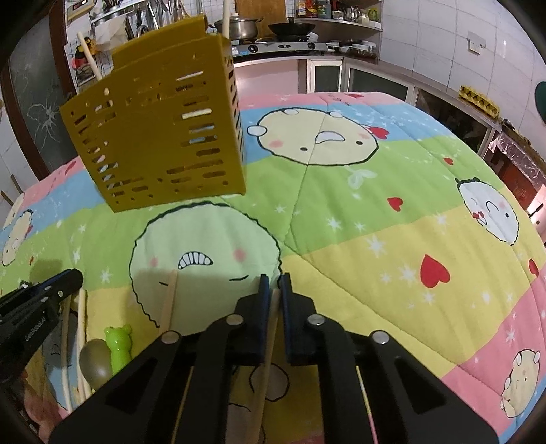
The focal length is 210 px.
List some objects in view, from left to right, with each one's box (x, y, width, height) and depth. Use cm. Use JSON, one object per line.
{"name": "yellow plastic basket", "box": [60, 15, 186, 197], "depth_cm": 12.7}
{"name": "green bear figurine", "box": [104, 324, 28, 51], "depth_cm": 9.3}
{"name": "gas stove", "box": [232, 41, 95, 16], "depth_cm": 84.1}

